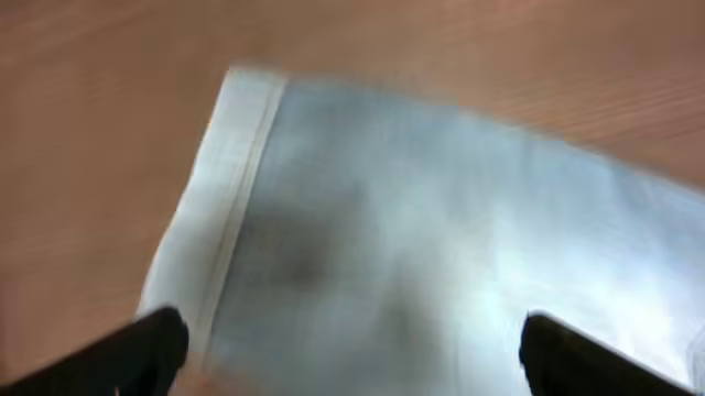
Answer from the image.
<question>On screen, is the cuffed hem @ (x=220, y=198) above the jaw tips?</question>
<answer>yes</answer>
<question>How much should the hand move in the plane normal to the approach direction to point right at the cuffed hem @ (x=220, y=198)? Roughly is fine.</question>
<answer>3 inches to the left / 1 inch down</answer>
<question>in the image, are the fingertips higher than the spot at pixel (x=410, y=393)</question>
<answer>yes</answer>
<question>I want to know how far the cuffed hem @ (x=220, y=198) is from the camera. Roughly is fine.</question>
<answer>9 inches</answer>
